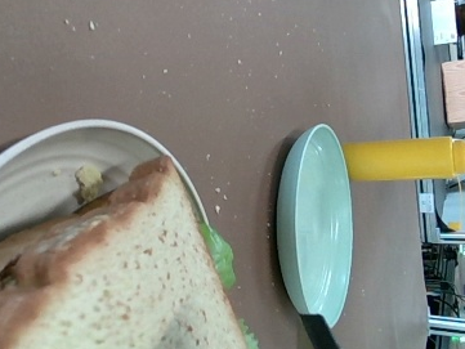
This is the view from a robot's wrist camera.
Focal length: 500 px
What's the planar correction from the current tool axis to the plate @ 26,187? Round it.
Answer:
Move the gripper 5 centimetres left and 4 centimetres up.
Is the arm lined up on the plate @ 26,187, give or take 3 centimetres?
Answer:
No.
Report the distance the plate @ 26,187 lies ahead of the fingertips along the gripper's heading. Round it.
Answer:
It's 3 centimetres.
